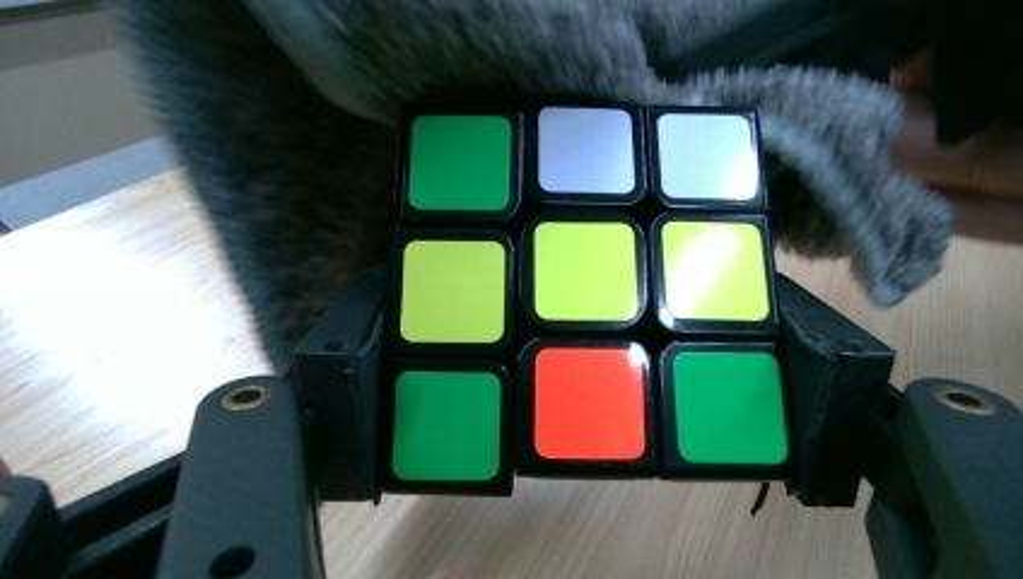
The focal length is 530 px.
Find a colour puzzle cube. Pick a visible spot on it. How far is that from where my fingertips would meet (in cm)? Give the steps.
Where the fingertips would meet: at (555, 324), depth ≈ 11.4 cm
Colour puzzle cube: at (580, 312), depth ≈ 8.7 cm
Forward = object depth − fingertip depth = 8.7 − 11.4 = -2.7 cm
Right of the fingertips ≈ 0.2 cm
Down from the fingertips ≈ -0.4 cm
Distance = √(forward² + right² + down²) = √((-2.7)² + 0.2² + (-0.4)²) = 2.7 cm
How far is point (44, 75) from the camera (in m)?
1.18
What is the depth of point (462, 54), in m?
0.10
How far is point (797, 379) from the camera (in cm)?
8.0
